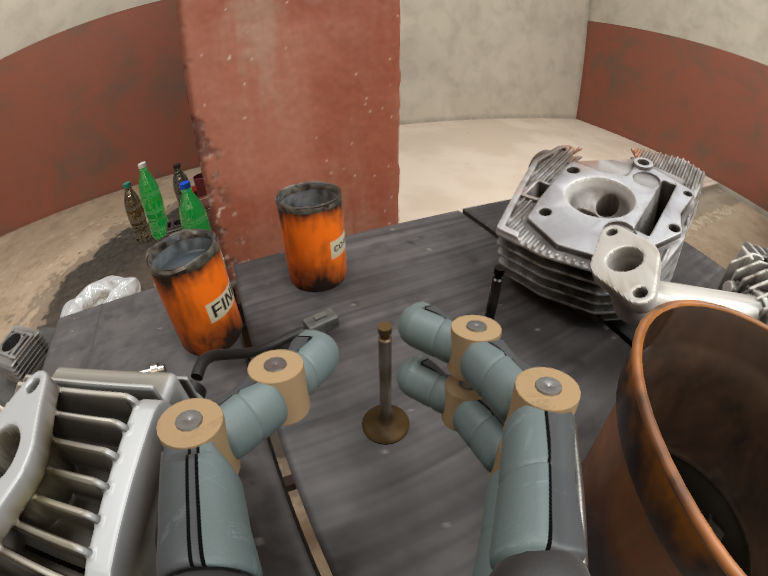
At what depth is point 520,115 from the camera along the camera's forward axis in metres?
2.681

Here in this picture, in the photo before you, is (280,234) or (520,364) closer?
(520,364)

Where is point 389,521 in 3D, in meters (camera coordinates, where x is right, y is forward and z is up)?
(0.002, 0.134, -0.096)

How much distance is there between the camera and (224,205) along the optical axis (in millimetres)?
471

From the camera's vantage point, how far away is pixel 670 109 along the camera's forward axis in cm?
205.3

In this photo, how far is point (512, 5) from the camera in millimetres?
2079

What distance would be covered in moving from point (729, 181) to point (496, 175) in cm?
198.4

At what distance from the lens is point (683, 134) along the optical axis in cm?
203.1

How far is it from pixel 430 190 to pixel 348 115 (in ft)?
3.218

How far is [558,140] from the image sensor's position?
218.6 centimetres

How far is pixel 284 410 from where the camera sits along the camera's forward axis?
90mm

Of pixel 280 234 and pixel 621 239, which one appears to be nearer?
pixel 621 239

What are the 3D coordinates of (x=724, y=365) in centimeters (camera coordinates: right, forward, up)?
(12.6, 9.6, -2.9)

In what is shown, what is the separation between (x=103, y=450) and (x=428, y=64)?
2.588 meters

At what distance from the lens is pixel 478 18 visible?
206.4 cm

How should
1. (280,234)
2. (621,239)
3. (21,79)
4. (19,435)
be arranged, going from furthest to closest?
(21,79), (280,234), (621,239), (19,435)

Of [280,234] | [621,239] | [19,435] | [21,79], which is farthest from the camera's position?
[21,79]

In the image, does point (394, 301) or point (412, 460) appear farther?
point (394, 301)

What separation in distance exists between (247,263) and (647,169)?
31.9 cm

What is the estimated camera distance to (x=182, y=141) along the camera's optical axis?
1789 millimetres

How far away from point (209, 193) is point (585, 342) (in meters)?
0.461

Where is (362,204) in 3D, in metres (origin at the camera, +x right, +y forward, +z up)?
(-0.033, 0.567, 0.128)

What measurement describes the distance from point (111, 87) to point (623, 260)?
226.1cm
